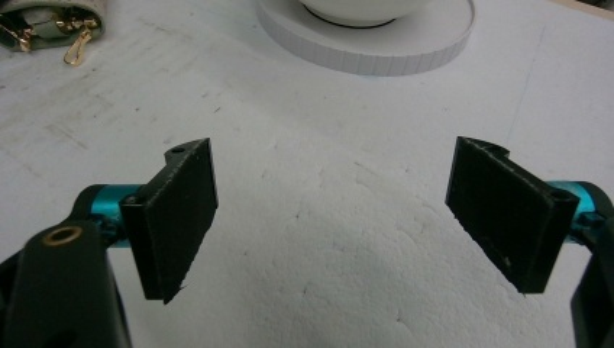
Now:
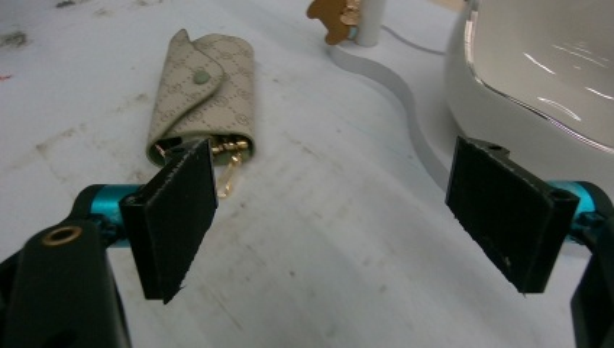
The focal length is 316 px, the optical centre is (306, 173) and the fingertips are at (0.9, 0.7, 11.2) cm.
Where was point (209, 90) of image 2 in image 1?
out of view
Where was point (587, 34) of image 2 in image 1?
out of view
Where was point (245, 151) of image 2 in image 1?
[95, 29]
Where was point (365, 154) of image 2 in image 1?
[214, 27]
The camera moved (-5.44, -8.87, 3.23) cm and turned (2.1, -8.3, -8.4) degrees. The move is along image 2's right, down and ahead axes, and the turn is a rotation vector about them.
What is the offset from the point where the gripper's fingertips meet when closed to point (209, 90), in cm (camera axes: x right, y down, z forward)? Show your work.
In image 1: out of view, so can't triangulate
Estimated depth: about 18.3 cm
Right of the camera = (x - centre x) * depth / focal length = (209 - 306) * 18.3 / 316 = -5.6 cm
Down from the camera = (y - centre y) * depth / focal length = (90 - 173) * 18.3 / 316 = -4.8 cm
Offset = (right, down, depth) - fingertips = (-5.6, -4.8, 18.3) - (0.9, 0.7, 11.2) = (-6.5, -5.5, 7.1) cm
Would the fingertips close on that exact spot? no
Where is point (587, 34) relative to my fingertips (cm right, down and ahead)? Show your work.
In image 1: out of view, so can't triangulate
Estimated depth: about 18.9 cm
Right of the camera = (x - centre x) * depth / focal length = (587 - 306) * 18.9 / 316 = 16.8 cm
Down from the camera = (y - centre y) * depth / focal length = (34 - 173) * 18.9 / 316 = -8.3 cm
Offset = (right, down, depth) - fingertips = (16.8, -8.3, 18.9) - (0.9, 0.7, 11.2) = (15.9, -9.0, 7.7) cm
Would the fingertips close on that exact spot? no
